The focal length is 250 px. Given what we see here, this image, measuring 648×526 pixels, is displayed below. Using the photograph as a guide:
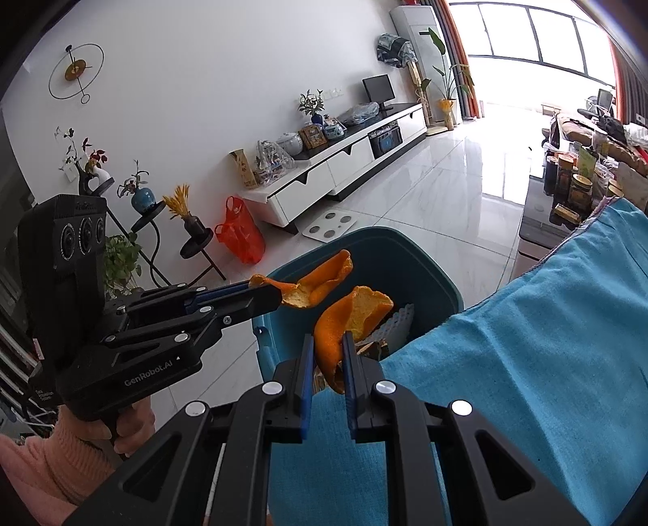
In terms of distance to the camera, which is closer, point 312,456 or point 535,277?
point 312,456

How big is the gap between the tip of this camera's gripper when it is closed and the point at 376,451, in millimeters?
61

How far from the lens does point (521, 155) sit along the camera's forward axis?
153.1cm

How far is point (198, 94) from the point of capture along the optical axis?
43.19 inches

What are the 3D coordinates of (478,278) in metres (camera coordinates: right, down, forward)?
(0.675, -0.007, 0.956)

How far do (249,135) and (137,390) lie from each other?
1784mm

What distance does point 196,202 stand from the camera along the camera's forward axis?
1390 mm

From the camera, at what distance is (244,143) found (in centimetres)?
144.9

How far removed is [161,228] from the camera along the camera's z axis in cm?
127.5

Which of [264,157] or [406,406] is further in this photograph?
[264,157]

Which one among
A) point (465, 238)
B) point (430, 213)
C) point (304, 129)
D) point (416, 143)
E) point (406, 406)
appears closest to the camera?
point (406, 406)

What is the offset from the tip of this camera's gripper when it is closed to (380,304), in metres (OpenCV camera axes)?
(0.029, -0.023, 0.008)

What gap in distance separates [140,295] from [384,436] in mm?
185

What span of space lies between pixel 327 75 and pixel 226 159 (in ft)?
3.90

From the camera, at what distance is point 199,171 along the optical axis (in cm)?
133.2

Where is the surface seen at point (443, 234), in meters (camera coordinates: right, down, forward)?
(0.624, -0.246, 1.209)

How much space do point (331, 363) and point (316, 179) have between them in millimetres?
1617

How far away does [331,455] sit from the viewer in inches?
4.18

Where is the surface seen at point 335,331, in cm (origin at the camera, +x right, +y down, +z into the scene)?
(0.5, 2.6, 12.2)

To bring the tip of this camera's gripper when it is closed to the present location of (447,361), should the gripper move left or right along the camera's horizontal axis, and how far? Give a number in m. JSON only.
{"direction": "right", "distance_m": 0.067}

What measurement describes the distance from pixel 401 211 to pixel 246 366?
1.23 m

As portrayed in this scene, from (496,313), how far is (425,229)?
1.27m

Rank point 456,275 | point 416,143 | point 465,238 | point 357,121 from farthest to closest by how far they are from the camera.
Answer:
point 416,143 → point 357,121 → point 465,238 → point 456,275

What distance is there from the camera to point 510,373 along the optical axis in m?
0.10

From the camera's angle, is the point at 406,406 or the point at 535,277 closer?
the point at 406,406

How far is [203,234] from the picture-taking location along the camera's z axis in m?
1.28

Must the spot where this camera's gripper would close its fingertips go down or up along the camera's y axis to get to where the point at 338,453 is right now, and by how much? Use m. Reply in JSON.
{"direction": "down", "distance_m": 0.053}
